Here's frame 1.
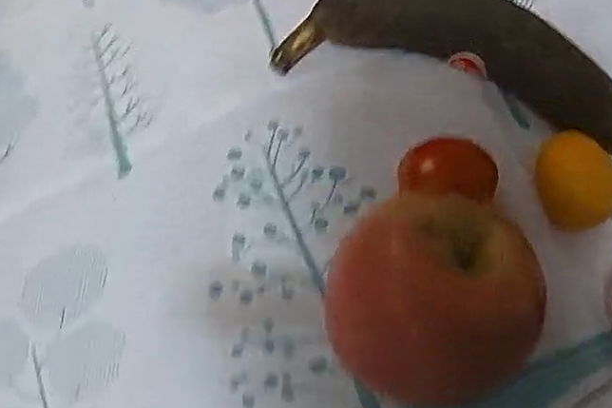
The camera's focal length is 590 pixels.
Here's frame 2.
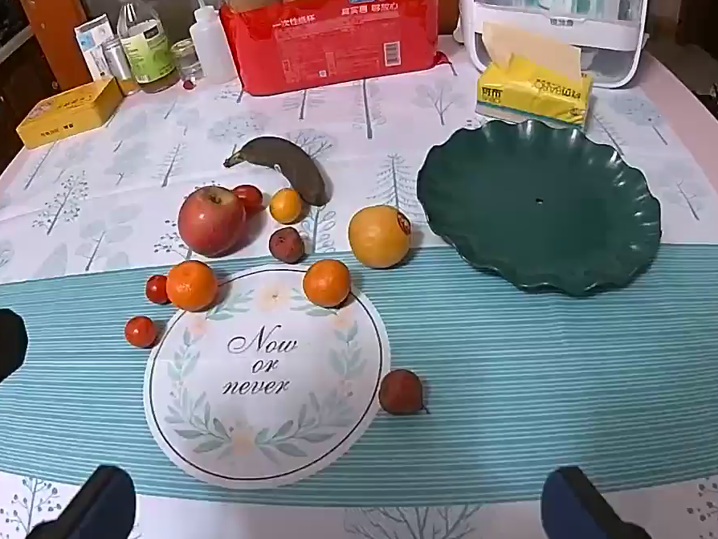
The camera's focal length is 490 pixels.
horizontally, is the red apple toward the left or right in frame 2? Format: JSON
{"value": "left"}
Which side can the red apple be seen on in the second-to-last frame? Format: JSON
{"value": "right"}
